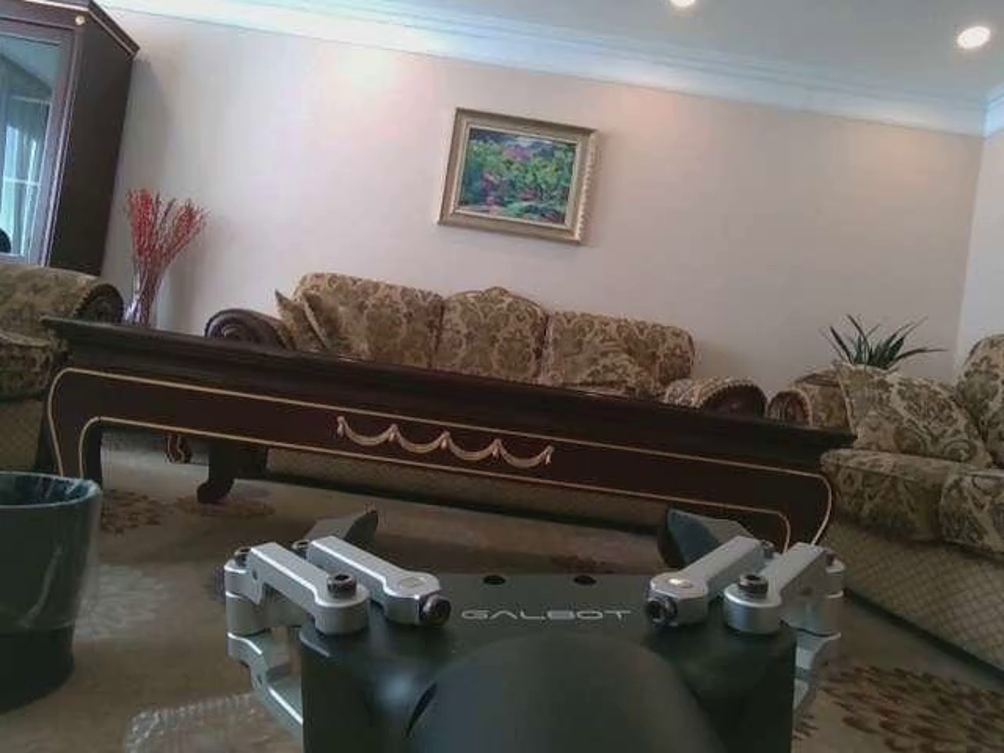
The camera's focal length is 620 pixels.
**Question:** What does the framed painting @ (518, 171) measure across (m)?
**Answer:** 0.78

